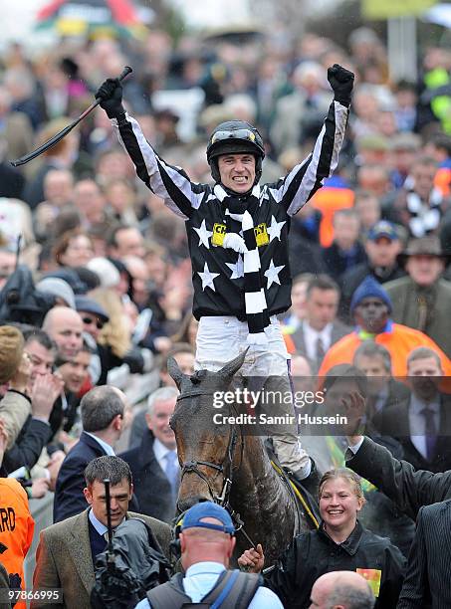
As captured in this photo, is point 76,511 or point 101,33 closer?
point 76,511

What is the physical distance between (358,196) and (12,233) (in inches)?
291

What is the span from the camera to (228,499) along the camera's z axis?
16.4 metres

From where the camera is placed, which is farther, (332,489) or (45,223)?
(45,223)

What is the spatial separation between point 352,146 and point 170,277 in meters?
9.70

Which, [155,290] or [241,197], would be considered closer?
[241,197]

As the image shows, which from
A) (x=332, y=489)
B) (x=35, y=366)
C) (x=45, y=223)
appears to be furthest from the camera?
(x=45, y=223)

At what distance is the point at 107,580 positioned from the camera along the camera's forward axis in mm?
15195

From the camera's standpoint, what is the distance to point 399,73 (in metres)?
52.0

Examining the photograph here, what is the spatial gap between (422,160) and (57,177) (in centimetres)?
425

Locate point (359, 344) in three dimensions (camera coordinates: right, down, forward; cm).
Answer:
(97, 29, 2269)

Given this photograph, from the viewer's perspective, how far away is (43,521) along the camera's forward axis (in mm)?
20844

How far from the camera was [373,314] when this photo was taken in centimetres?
2467

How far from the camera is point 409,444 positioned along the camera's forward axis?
792 inches

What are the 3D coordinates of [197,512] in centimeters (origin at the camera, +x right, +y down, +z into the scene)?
(-12, 91, 1372)

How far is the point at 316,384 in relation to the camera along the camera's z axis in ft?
63.7

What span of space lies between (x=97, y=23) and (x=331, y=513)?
1310 inches

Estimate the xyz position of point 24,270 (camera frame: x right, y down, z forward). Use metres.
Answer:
(-1.53, -0.26, 23.98)

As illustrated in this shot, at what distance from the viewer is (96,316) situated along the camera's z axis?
995 inches

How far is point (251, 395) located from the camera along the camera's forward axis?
680 inches

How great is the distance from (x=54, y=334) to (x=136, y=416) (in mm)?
1091

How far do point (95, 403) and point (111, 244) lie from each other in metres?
12.0

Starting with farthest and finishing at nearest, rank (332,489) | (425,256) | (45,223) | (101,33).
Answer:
(101,33)
(45,223)
(425,256)
(332,489)
